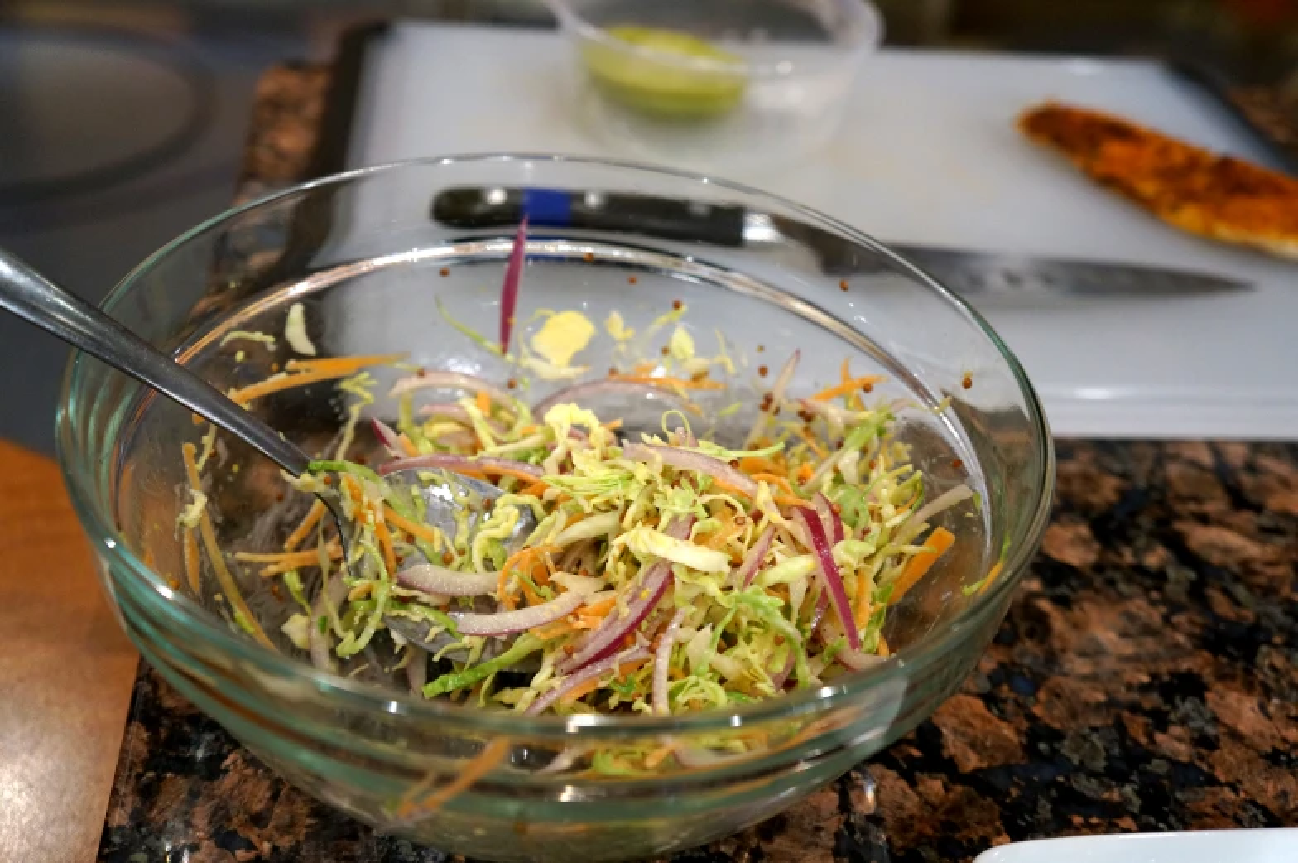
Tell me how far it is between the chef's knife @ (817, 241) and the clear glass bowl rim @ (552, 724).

~24.5 cm

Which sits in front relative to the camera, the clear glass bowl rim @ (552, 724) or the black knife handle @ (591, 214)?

the clear glass bowl rim

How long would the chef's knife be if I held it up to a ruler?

~29.2 cm

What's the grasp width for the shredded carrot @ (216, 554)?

~0.3 cm

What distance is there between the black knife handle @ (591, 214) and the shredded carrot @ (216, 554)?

~18.8 cm

